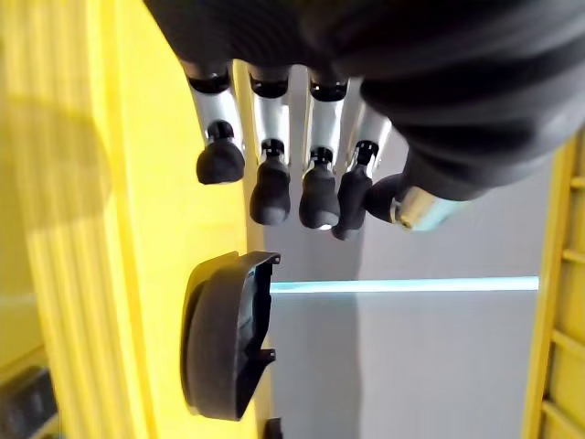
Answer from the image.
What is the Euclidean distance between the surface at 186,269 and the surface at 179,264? 0.6 inches
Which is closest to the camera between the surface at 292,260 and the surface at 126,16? The surface at 126,16
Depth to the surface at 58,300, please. 6.5 inches
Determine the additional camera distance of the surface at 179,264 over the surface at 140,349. 2.1 inches
